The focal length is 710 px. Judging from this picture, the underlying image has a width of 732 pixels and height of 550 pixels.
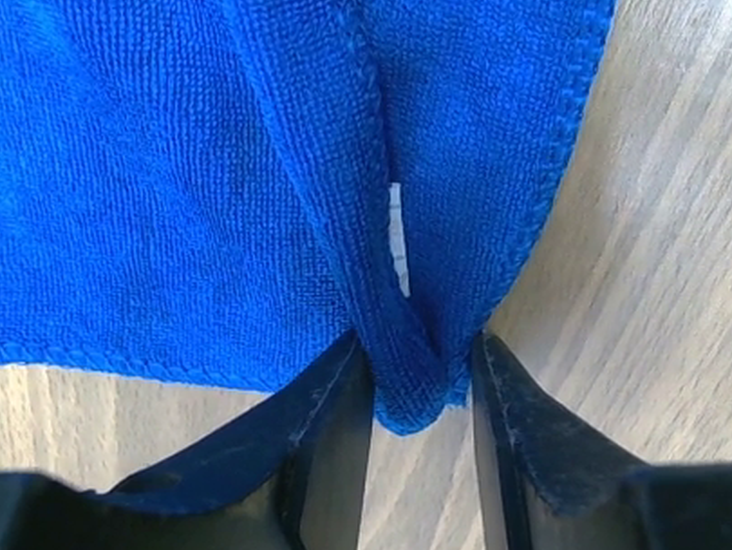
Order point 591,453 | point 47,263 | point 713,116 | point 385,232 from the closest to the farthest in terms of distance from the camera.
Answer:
point 591,453, point 713,116, point 385,232, point 47,263

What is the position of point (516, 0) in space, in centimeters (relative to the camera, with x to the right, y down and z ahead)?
(2.3, -4.2, 10.6)

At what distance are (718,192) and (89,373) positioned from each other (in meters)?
0.15

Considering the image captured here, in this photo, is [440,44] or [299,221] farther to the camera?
[299,221]

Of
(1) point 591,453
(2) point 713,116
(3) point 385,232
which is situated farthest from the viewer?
(3) point 385,232

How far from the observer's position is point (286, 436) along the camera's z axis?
0.09m

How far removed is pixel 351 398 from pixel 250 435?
28 mm

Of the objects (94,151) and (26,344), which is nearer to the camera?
(94,151)

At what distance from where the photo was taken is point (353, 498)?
4.76 inches

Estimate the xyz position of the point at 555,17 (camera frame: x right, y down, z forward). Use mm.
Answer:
(29, -40, 106)

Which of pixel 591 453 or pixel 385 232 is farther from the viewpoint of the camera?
pixel 385 232

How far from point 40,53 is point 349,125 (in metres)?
0.06

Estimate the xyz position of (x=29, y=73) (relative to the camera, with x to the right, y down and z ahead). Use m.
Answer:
(-0.060, -0.036, 0.134)

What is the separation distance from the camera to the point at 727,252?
0.402 feet

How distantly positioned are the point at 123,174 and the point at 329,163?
4.3cm

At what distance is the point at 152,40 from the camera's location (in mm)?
124

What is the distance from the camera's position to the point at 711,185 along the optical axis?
117 mm

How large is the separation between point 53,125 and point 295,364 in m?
0.07

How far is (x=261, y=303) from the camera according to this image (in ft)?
0.50

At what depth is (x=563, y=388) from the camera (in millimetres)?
150

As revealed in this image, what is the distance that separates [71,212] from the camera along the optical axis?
14.9 centimetres

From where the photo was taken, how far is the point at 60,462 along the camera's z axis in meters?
0.20

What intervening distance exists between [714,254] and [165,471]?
0.326ft
